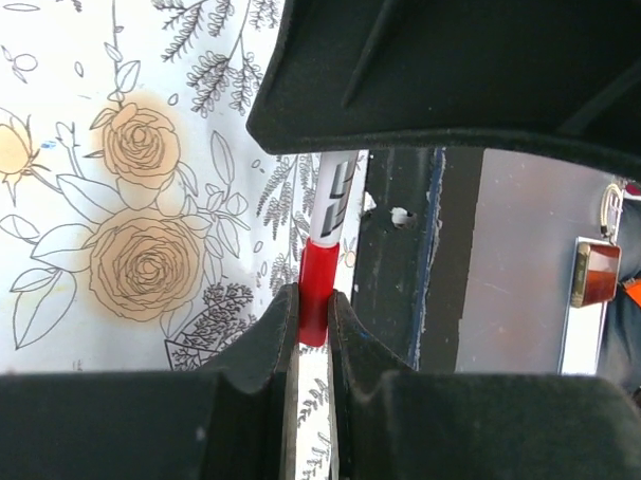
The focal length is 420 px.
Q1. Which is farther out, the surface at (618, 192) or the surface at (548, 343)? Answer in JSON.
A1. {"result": "surface at (618, 192)"}

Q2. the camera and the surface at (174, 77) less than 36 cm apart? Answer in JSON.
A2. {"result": true}

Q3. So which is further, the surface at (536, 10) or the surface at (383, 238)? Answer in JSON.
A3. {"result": "surface at (383, 238)"}

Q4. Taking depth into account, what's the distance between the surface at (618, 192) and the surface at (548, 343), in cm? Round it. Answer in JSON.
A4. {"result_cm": 29}

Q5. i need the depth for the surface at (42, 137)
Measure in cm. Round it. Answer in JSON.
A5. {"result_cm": 12}

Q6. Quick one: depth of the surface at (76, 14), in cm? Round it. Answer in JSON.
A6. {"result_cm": 12}

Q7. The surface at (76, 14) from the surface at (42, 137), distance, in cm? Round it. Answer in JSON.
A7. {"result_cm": 4}

